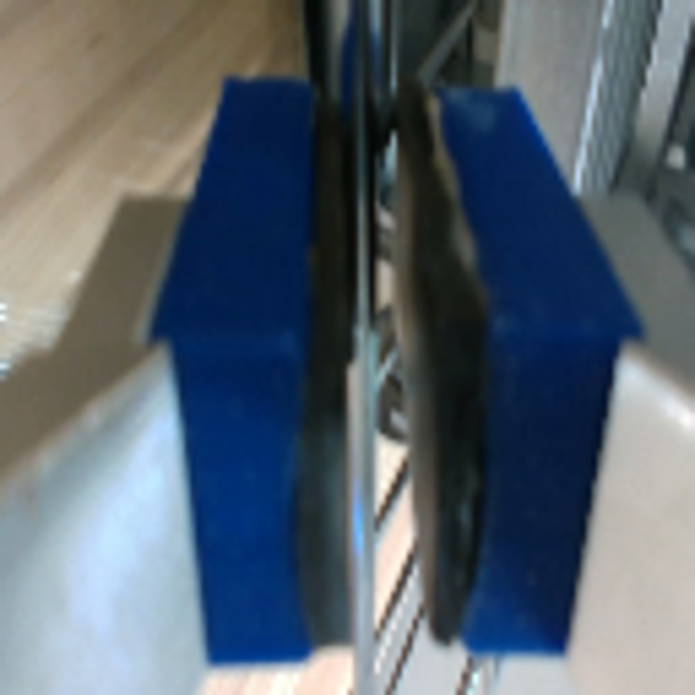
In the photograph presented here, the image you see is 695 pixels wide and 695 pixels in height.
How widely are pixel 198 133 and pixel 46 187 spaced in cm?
5.7

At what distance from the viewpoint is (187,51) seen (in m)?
0.199

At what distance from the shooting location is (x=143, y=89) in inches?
7.38

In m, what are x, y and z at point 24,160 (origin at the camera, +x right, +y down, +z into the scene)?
(-0.077, -0.033, 0.160)

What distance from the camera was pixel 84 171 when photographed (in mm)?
176

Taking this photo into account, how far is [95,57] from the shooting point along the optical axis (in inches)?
6.70

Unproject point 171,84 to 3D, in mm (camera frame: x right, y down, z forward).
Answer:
(-52, -57, 196)

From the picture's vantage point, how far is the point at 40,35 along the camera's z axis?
0.155 metres

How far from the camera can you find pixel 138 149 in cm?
19.2

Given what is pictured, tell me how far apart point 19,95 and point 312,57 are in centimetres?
10.8

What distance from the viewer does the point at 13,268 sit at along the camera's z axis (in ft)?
0.540

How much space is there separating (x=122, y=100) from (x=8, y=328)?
0.054m

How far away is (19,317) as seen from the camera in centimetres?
17.0

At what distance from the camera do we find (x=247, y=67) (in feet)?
0.742

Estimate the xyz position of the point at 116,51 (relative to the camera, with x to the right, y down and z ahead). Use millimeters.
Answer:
(-60, -57, 176)
